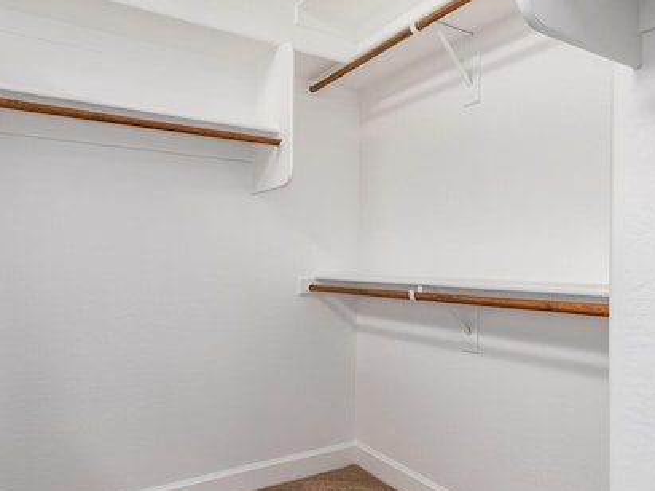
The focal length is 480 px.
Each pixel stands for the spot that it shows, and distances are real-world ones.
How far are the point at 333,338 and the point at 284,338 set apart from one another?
11.1 inches

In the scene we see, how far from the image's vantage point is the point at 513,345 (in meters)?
1.72

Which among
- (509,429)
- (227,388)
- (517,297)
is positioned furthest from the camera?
(227,388)

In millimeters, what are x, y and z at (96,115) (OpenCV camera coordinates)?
(-771, -431, 1566)

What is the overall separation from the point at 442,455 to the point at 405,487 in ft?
0.93

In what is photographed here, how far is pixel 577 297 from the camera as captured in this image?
1.30m

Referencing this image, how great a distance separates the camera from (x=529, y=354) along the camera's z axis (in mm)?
1668

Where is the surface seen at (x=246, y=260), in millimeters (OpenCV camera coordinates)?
(-374, 71, 2158)

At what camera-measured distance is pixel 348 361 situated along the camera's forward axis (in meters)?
2.46

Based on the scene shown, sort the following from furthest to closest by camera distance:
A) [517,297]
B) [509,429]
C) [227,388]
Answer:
[227,388] > [509,429] > [517,297]

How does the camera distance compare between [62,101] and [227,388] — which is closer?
[62,101]

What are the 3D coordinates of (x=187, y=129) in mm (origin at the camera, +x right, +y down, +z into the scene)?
(-511, -418, 1721)

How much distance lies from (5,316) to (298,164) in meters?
1.39

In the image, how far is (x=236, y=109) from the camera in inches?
83.9

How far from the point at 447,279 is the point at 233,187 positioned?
1.02 metres

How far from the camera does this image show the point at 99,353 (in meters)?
1.82

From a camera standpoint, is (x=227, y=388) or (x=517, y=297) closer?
(x=517, y=297)

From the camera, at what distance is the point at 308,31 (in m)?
2.30

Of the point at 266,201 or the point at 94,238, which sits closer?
the point at 94,238

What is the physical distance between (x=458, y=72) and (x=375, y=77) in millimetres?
451

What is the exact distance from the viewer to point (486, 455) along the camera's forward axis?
1795 mm

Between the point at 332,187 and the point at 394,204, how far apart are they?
1.13 ft

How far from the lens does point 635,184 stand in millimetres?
826
